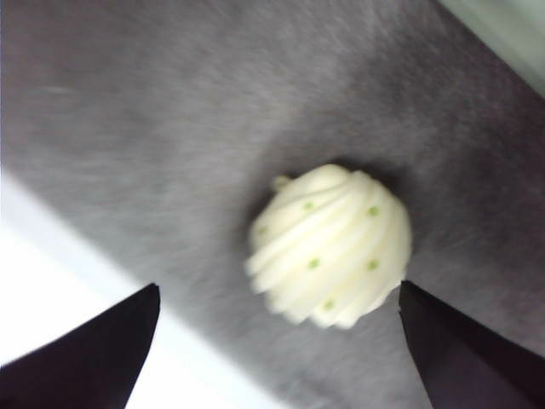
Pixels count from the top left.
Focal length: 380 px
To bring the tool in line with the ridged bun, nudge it right.
